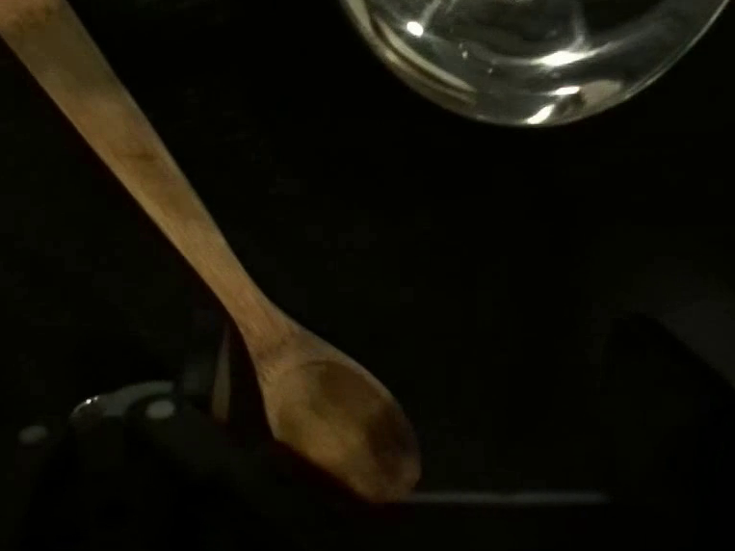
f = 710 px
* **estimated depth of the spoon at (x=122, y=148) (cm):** 21.0
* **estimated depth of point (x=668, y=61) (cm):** 20.2
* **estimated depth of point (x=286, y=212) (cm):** 23.8
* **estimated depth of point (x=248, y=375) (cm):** 25.2
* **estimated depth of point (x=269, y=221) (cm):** 23.7
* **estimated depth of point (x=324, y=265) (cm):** 25.0
